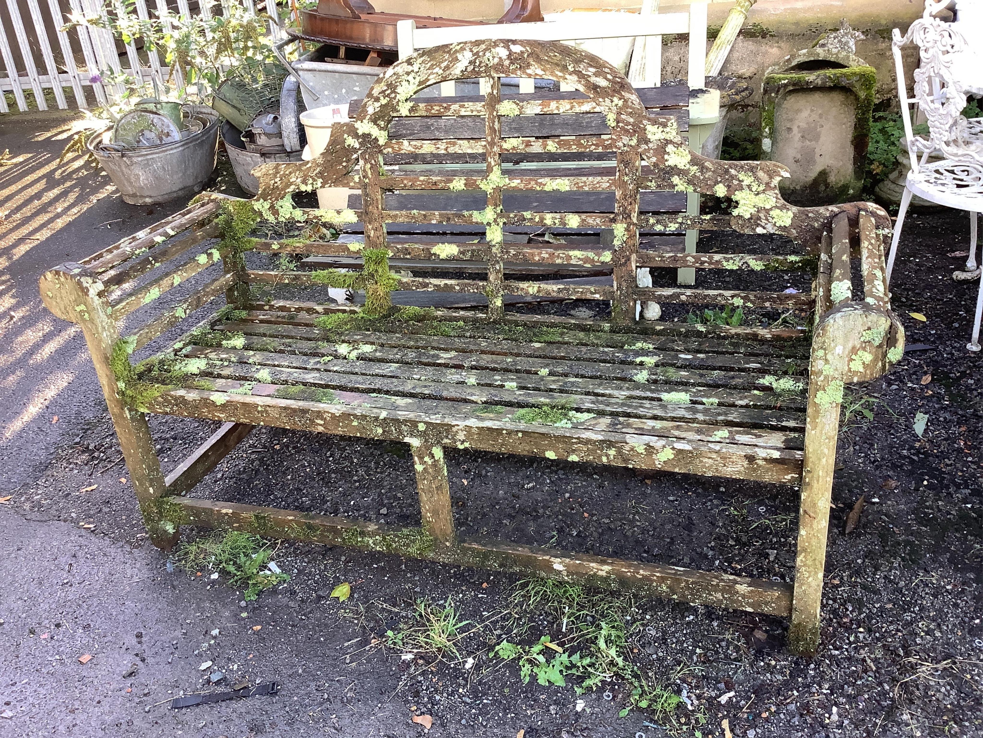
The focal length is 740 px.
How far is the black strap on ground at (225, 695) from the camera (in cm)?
217.0
